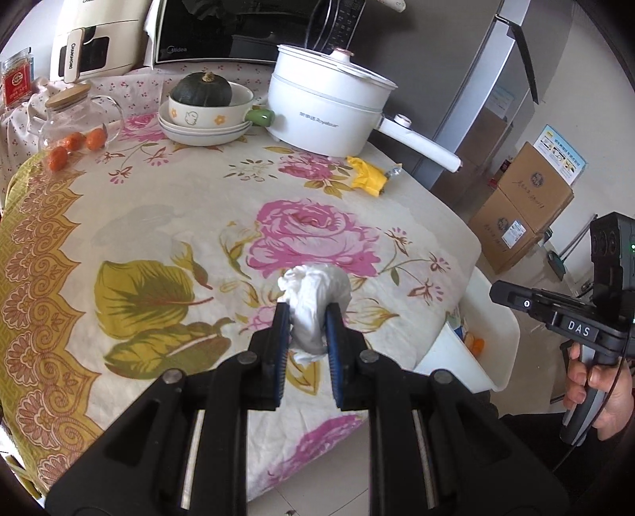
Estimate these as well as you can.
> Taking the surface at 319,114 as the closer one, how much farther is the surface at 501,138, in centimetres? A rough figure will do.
29 cm
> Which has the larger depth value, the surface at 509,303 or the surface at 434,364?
The surface at 434,364
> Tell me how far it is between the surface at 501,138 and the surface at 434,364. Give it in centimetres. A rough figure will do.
86 cm
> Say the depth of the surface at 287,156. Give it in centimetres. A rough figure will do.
39 cm
